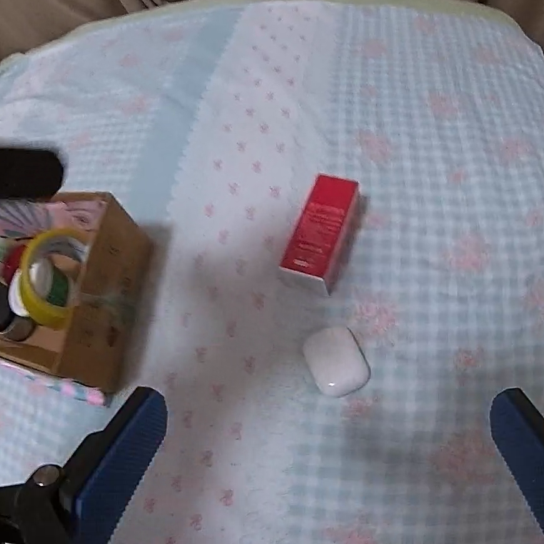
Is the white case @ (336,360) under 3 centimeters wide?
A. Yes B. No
B
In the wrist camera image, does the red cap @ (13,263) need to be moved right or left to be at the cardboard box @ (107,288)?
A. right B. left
A
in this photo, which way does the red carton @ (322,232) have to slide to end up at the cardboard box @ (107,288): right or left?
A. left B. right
A
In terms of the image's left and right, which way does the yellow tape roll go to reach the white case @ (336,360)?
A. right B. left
A
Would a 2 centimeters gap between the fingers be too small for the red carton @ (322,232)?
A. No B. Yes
B
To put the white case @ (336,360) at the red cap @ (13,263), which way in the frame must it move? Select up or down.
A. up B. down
A
